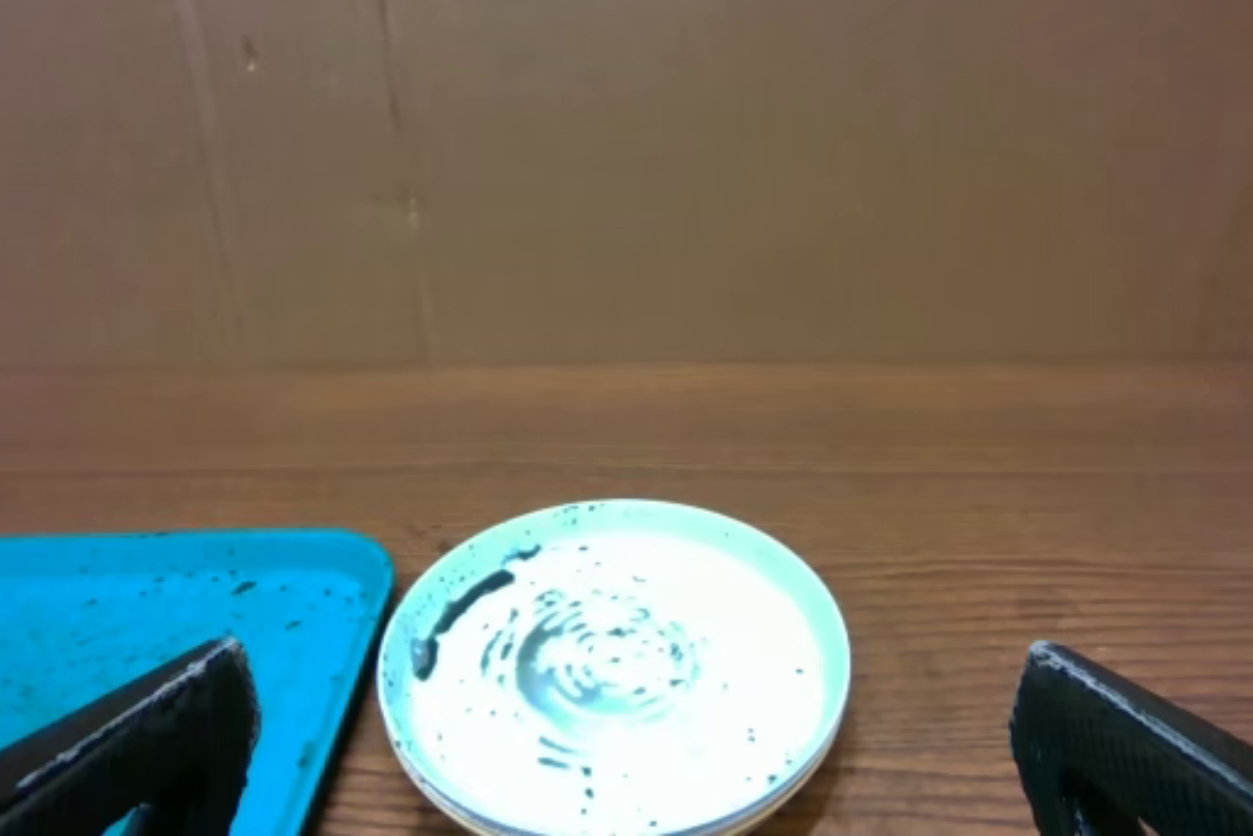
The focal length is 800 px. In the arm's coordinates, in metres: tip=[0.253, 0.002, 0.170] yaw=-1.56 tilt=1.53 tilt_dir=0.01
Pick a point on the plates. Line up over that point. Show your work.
Plates: at (663, 617)
Going straight down, the gripper lands: below the image
Error right in the image ≈ 0.011 m
Error up in the image ≈ 0.196 m
Image right, in the arm's axes = (cos(yaw), sin(yaw)) = (cos(-1.56), sin(-1.56)) = (0.011, -1.000)
Image up, in the arm's axes = (-sin(yaw), cos(yaw)) = (1.000, 0.011)
Move = error right * image right + error up * image up = 0.011 * (0.011, -1.000) + 0.196 * (1.000, 0.011) = (0.196, -0.009) m
New position = tip + move = (0.253, 0.002) + (0.196, -0.009) = (0.449, -0.007) m
Length of the move = sqrt(0.196^2 + (-0.009)^2) = 0.196 m
Lined up before moving (within 0.02 m)? 0.196 >= 0.02, so no
